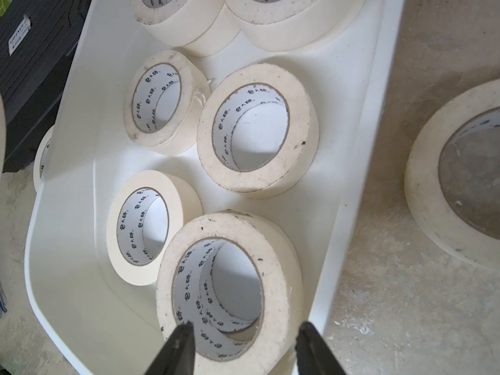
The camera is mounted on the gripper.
**Question:** Suppose a haze effect is added that grows stronger toward the bottom of the picture; which of the art tape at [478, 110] or the cream-beige masking tape roll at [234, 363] looks hazier?
**Answer:** the cream-beige masking tape roll

**Question:** Suppose the image is cut in two down the middle and only the left piece is saved. Is the art tape in the saved piece?
**Answer:** no

**Question:** If a sheet were pulled sideways across the picture so it covered the art tape before the cream-beige masking tape roll, which side would it come from, right or left?
**Answer:** right

**Question:** If rows were numbered upward starting from the bottom edge, which of the art tape or the cream-beige masking tape roll would be in a higher-numbered row?
**Answer:** the art tape

